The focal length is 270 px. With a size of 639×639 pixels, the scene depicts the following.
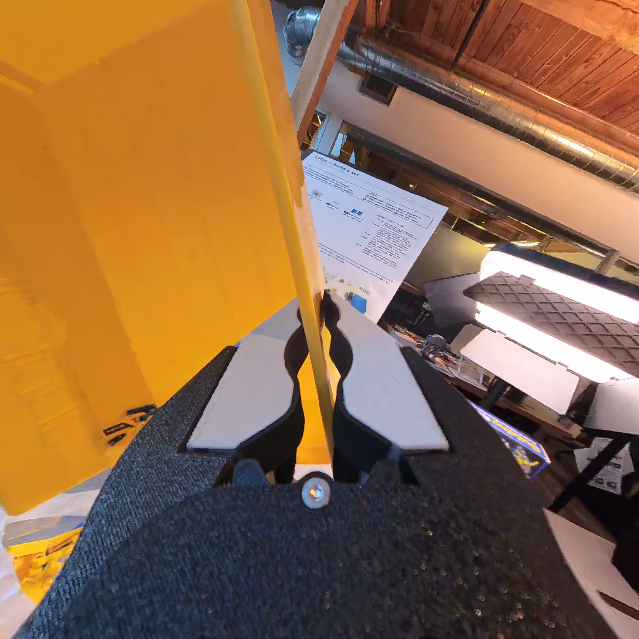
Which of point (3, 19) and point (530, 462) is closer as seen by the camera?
point (3, 19)

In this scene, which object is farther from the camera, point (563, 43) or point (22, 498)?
point (563, 43)

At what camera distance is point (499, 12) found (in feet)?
7.935

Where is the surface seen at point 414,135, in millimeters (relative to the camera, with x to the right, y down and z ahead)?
(1165, -2242, 3275)

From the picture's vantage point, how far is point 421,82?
242.3 centimetres

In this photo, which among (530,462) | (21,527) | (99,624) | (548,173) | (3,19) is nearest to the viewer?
(99,624)

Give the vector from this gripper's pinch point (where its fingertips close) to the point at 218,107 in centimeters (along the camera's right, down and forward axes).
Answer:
(-6.4, -12.0, 1.7)

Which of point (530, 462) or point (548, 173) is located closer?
point (530, 462)

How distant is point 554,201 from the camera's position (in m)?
3.152

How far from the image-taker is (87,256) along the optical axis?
0.668 feet

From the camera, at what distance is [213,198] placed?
18.6 centimetres

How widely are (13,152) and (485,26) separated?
13.331 feet

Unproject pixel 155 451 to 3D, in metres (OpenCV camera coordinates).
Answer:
(-0.038, 0.031, 0.062)

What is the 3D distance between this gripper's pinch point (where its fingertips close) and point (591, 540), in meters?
0.858

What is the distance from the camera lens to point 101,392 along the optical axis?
20.5cm

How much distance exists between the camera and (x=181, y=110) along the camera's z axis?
0.174 metres

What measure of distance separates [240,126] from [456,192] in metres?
4.451

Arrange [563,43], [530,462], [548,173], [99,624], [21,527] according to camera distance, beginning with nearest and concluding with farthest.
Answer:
[99,624] → [21,527] → [530,462] → [563,43] → [548,173]

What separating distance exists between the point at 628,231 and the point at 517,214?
1154 mm

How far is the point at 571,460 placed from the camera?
2.794 m

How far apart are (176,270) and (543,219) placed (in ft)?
14.473

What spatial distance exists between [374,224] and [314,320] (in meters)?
0.378

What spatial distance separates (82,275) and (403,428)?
24.8 centimetres

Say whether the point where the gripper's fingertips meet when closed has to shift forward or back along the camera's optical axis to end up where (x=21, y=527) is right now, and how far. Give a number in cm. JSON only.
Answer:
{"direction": "forward", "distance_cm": 3.9}

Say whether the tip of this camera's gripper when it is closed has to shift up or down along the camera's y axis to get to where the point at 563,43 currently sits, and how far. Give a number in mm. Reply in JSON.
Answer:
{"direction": "up", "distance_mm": 2463}

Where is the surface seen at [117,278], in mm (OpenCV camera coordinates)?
(-159, -33, 211)

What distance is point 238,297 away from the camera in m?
0.202
